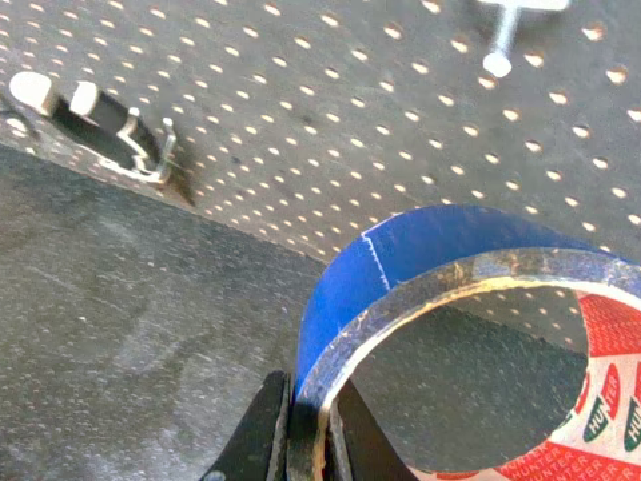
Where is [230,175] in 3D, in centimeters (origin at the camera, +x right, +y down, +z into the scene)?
(-6.3, -4.5, 30.4)

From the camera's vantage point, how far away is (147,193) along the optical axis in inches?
14.80

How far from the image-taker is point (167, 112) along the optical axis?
0.269 meters

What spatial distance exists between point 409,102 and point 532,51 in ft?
0.172

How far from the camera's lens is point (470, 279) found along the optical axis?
75 millimetres

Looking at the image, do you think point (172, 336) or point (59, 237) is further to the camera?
point (59, 237)

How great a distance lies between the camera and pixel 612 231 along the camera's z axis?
213mm

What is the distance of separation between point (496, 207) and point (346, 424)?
18.4 cm

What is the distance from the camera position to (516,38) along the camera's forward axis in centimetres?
15.3

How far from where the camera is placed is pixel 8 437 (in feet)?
0.965

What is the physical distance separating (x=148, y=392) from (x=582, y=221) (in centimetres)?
28.6

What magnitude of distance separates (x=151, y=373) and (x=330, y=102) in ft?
0.740

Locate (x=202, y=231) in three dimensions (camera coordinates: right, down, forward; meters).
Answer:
(-0.097, -0.007, 0.354)

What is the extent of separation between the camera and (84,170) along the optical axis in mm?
393

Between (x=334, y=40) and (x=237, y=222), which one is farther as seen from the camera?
(x=237, y=222)

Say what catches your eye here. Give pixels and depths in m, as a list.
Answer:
- pegboard [322,108]: 0.216 m
- metal hook [509,27]: 0.150 m

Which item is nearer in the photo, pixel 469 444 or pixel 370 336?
pixel 370 336

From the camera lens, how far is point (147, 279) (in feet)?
1.114
